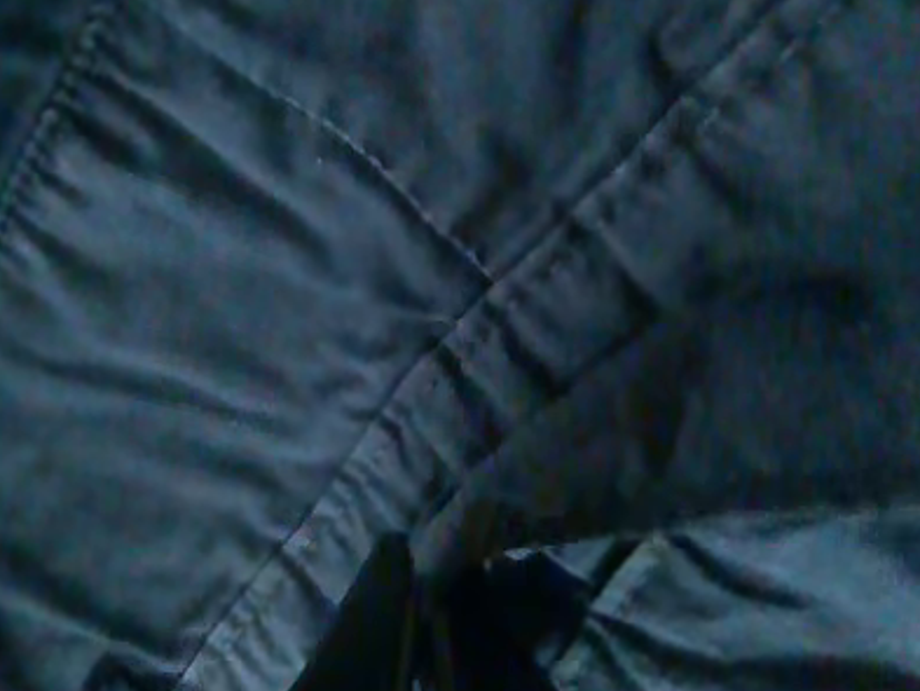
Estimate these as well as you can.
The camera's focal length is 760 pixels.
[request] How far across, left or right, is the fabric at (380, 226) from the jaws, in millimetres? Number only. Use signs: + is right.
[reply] -6
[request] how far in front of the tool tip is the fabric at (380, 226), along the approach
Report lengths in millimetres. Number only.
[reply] 34
